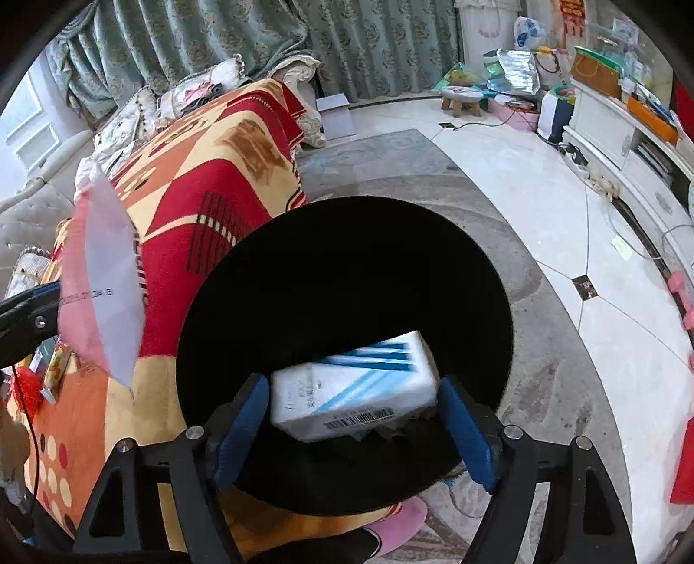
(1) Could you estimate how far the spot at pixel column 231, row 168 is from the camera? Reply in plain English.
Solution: I'd say 28.9 cm.
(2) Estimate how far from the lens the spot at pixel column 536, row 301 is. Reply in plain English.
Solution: Its depth is about 59.4 cm.
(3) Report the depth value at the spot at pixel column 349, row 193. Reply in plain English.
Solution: 94.0 cm from the camera.
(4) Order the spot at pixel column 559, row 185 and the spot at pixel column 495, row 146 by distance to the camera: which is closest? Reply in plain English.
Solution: It's the spot at pixel column 559, row 185.
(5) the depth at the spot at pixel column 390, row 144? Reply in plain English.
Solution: Estimated at 109.8 cm.
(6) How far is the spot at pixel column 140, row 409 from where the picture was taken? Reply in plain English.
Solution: About 12.1 cm from the camera.
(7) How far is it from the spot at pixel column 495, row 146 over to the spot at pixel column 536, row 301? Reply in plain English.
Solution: I get 89.5 cm.
